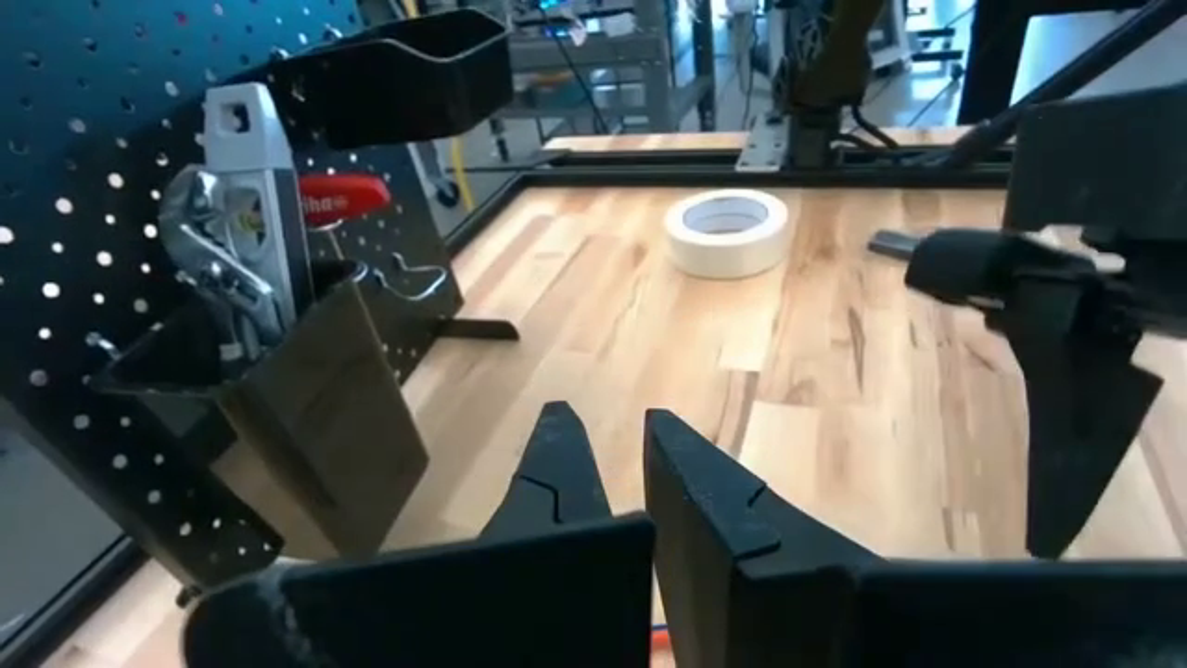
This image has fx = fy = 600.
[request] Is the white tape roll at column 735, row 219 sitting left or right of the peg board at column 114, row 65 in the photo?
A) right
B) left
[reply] A) right
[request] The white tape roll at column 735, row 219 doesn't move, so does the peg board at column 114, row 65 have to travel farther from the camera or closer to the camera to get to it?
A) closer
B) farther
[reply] B) farther
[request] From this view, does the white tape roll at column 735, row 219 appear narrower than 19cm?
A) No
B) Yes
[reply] B) Yes
